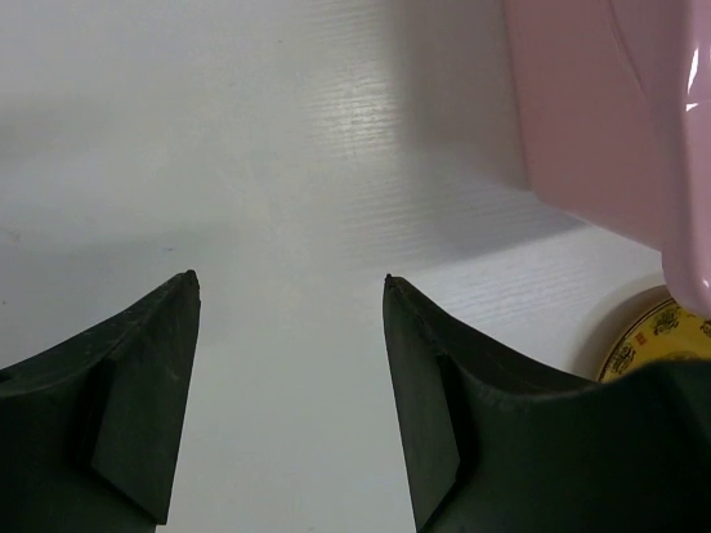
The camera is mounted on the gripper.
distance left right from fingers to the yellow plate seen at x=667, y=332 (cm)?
It comes to 24.5 cm right.
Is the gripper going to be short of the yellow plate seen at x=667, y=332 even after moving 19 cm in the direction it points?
Nope
